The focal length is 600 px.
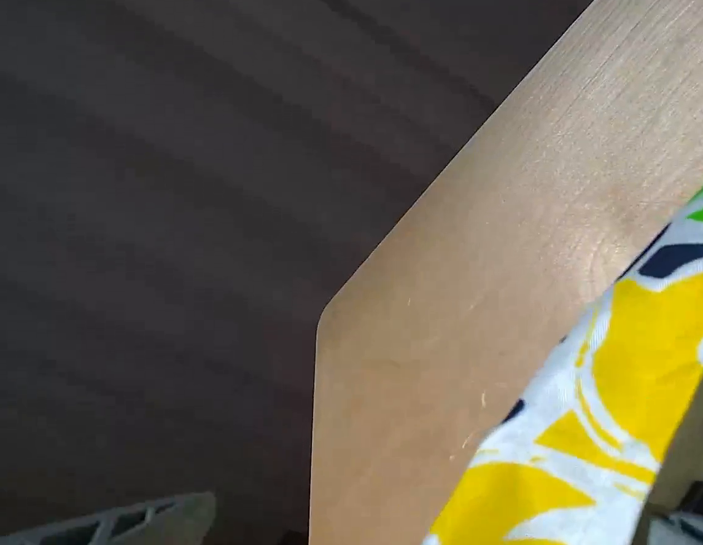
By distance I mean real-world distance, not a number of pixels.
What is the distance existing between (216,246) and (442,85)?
0.485m

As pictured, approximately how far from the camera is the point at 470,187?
371 mm

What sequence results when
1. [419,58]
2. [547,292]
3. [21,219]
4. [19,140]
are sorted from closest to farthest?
[547,292] → [419,58] → [19,140] → [21,219]

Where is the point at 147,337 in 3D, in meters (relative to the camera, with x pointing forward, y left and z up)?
(1.258, 0.427, -0.129)

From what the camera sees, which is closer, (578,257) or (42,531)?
(42,531)

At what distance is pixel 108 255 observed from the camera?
1.110 metres

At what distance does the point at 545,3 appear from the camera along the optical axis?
31.89 inches

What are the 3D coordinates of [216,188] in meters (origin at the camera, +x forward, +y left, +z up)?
(1.014, 0.225, 0.141)

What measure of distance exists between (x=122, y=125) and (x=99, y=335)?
0.511m

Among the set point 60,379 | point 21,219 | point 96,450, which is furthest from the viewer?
point 96,450

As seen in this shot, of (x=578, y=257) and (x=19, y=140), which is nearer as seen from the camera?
(x=578, y=257)

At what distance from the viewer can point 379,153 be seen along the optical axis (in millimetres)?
967

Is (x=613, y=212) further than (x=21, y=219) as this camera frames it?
No

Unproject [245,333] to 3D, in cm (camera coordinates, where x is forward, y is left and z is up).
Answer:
(124.9, 22.3, -12.2)

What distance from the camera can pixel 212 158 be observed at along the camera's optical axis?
975mm

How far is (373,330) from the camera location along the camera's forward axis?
412mm

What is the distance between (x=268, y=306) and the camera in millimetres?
1193

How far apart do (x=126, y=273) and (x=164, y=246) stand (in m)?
0.106

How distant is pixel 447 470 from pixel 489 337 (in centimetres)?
7.0

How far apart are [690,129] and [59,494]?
78.30 inches

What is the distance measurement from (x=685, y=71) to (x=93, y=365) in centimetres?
132.5

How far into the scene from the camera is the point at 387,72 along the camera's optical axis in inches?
34.72

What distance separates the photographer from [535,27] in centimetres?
83.3
